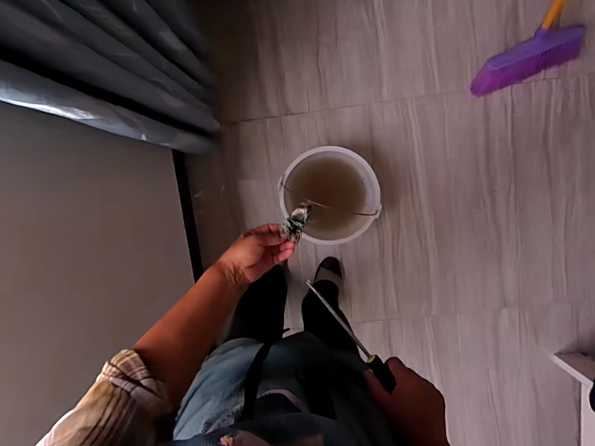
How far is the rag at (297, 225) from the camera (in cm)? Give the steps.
Edges: (304, 202), (288, 240)
Physical size ≈ 6.9 cm
Apparent size = √((304 - 288)² + (240 - 202)²) = 41 px
Focal length ≈ 320 px
Depth = focal length × physical size / apparent size = 320 × 6.9 / 41 = 53.9 cm
